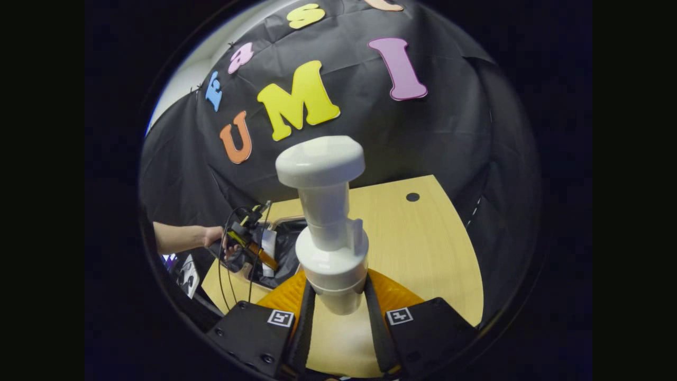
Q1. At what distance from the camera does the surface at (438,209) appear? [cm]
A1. It's roughly 54.4 cm from the lens.

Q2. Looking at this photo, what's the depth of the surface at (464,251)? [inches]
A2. Estimated at 15.0 in.

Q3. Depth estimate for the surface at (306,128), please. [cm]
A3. The depth is 66.1 cm.

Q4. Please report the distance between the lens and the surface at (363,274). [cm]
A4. 9.9 cm, roughly.

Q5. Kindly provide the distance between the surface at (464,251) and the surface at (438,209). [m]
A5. 0.210 m or so.

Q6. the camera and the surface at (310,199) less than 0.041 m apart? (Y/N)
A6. N

